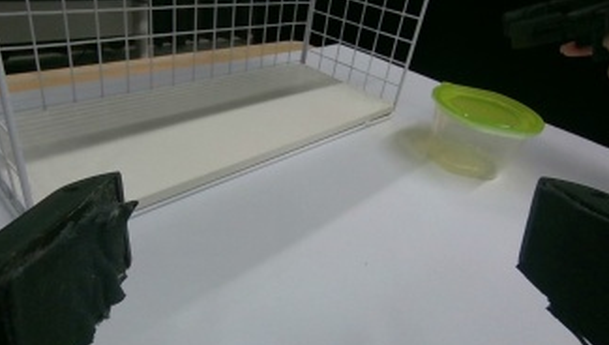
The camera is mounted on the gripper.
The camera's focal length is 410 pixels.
sensor-to-surface at (x=411, y=96) distance: 577 mm
sensor-to-surface at (x=261, y=222) distance: 291 mm
sensor-to-surface at (x=178, y=248) distance: 254 mm
sensor-to-surface at (x=124, y=171) distance: 287 mm
sensor-to-surface at (x=482, y=265) distance: 296 mm
sensor-to-surface at (x=364, y=109) distance: 466 mm
d(the surface at (x=124, y=171), the surface at (x=178, y=248)): 77 mm
